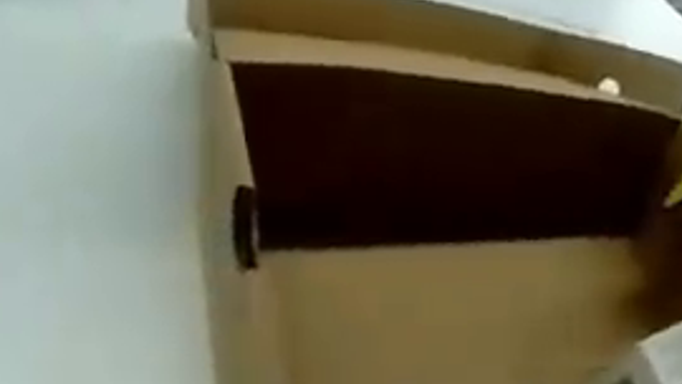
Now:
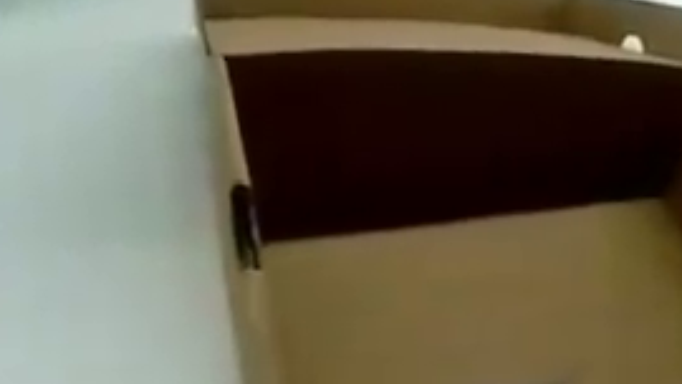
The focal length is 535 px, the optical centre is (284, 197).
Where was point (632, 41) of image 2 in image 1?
[609, 84]
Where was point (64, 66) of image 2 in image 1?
[56, 60]
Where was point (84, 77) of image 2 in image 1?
[76, 72]
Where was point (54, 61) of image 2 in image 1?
[46, 54]
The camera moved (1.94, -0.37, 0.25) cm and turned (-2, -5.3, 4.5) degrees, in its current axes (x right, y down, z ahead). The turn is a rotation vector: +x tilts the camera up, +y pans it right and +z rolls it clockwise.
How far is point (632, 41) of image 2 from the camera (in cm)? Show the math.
In image 1: (609, 84)
Lens distortion: too large to triangulate
Depth by eye: about 30.9 cm
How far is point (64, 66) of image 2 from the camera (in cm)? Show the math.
In image 1: (56, 60)
Lens distortion: too large to triangulate
Depth by eye: about 32.0 cm
